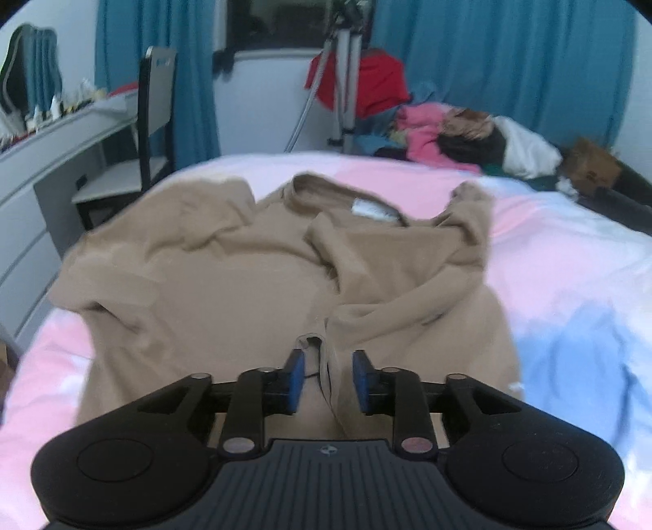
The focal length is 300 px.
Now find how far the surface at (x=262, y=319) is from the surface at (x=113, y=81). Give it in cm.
174.6
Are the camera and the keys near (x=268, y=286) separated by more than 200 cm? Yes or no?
Can't see any keys.
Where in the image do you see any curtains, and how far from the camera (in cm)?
(x=501, y=61), 98.9 cm
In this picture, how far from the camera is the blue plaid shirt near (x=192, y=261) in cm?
Not in frame.
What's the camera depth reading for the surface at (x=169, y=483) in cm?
4.6
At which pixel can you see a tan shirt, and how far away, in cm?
(x=253, y=261), 25.3 cm
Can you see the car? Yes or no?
No.
